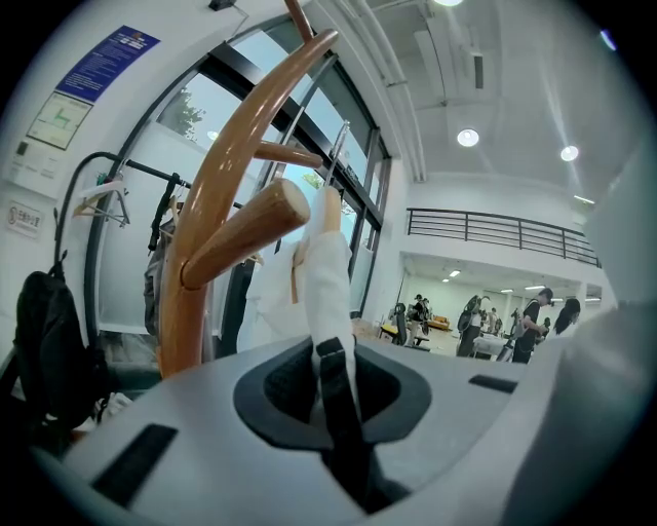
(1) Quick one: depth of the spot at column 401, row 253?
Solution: 13.5 feet
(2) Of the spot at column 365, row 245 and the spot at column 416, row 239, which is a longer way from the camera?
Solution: the spot at column 416, row 239
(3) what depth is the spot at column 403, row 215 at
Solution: 12.7 feet
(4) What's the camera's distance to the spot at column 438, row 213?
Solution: 11.9 feet
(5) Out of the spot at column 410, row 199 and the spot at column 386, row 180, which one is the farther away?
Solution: the spot at column 410, row 199
